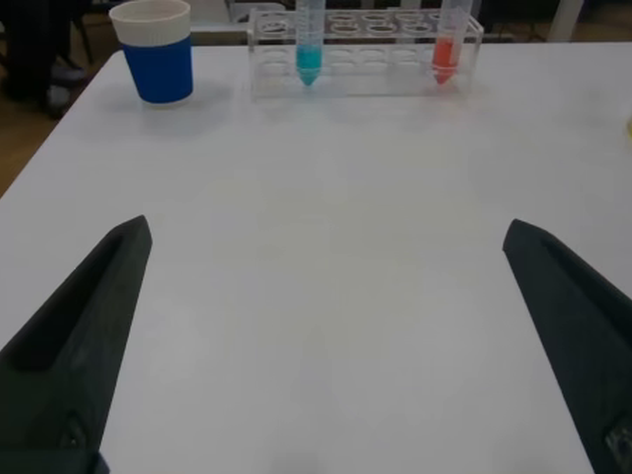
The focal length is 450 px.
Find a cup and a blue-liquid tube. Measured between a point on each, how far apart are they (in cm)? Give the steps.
Cup: pixel (154, 58), depth ≈ 43.6 cm
Blue-liquid tube: pixel (307, 72), depth ≈ 47.8 cm
Gap in the image plane ≈ 14.9 cm
Depth gap = 47.8 − 43.6 = 4.2 cm
Straight-line distance = √(gap in the image plane² + depth gap²) = √(14.9² + 4.2²) = 15.5 cm
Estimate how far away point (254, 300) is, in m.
0.289
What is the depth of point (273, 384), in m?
0.247
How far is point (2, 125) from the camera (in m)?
1.954
